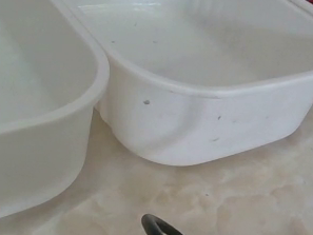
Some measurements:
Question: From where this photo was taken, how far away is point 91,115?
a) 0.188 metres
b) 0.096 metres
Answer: a)

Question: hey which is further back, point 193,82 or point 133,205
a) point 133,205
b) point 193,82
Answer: b)

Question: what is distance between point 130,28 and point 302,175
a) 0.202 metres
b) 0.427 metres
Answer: a)

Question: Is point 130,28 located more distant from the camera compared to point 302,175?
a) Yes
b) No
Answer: a)

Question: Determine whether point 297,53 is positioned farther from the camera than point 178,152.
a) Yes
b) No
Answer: a)

